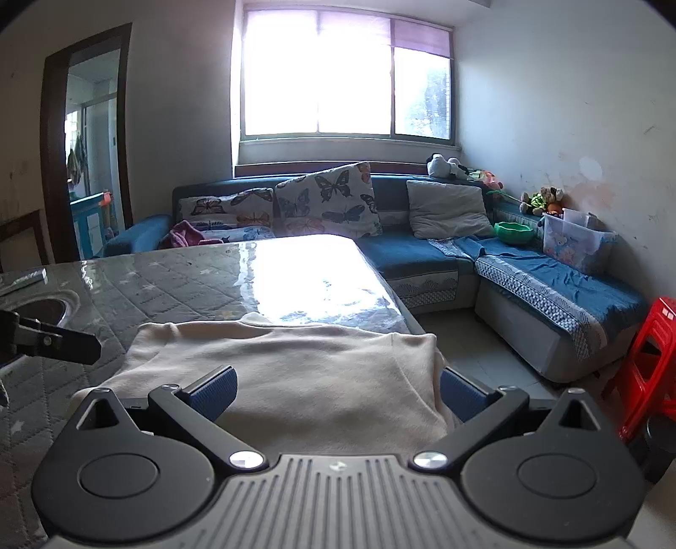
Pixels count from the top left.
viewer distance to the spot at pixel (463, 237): 1.78 m
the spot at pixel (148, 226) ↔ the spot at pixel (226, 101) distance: 0.94 m
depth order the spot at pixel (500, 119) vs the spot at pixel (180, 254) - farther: the spot at pixel (500, 119)
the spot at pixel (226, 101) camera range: 1.64 m
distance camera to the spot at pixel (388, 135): 2.59 m
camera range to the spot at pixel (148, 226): 1.43 m
